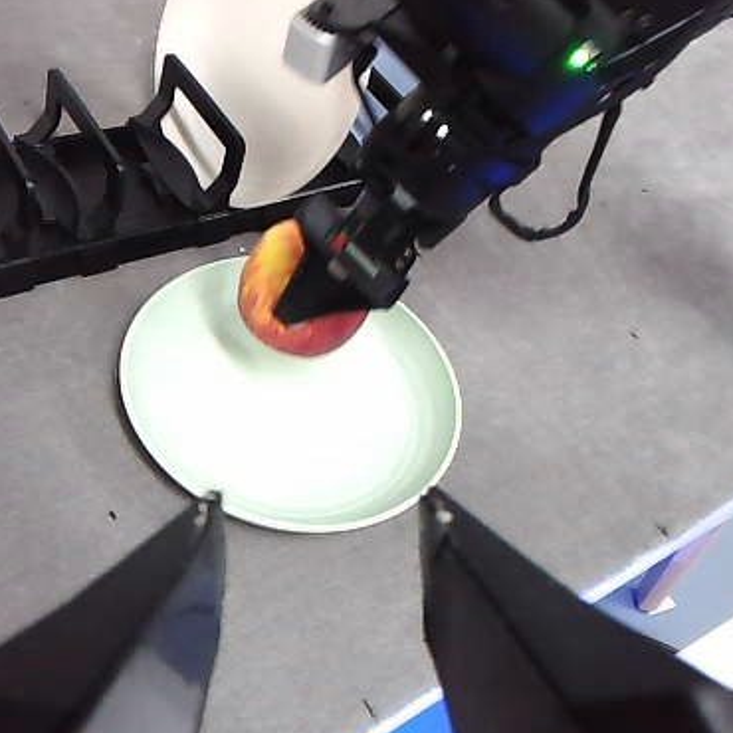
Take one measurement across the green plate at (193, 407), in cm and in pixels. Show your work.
Actual size ~ 19.8 cm
Edge pixels: (121, 350), (452, 455)
Apparent size = sqrt((452 - 121)**2 + (455 - 350)**2) = 347 px
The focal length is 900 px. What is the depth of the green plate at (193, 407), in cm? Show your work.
Distance from the camera = focal length * actual size / apparent size = 900 * 19.8 / 347 = 51.4 cm
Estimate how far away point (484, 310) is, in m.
0.628
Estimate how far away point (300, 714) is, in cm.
42.3
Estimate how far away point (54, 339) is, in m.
0.532
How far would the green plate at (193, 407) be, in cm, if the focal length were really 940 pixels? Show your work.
Distance from the camera = focal length * actual size / apparent size = 940 * 19.8 / 347 = 53.6 cm
